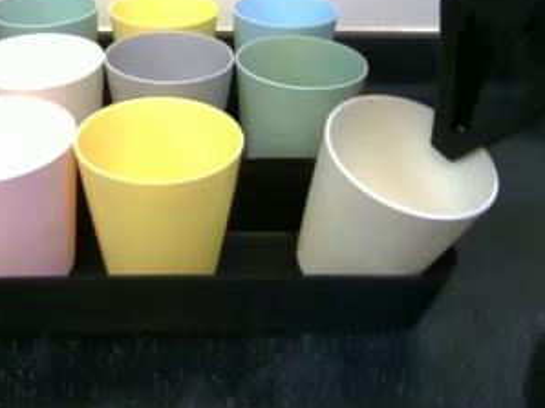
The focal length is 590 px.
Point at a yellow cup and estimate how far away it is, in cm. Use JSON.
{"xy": [160, 143], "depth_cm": 29.9}
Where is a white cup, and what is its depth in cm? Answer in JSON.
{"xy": [379, 150], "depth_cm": 28.7}
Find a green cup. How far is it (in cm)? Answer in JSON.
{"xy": [302, 72], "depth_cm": 36.8}
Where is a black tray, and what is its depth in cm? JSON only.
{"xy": [256, 299], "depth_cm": 27.1}
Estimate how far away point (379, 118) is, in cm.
28.3
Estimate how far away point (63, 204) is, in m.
0.27
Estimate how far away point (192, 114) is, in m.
0.29
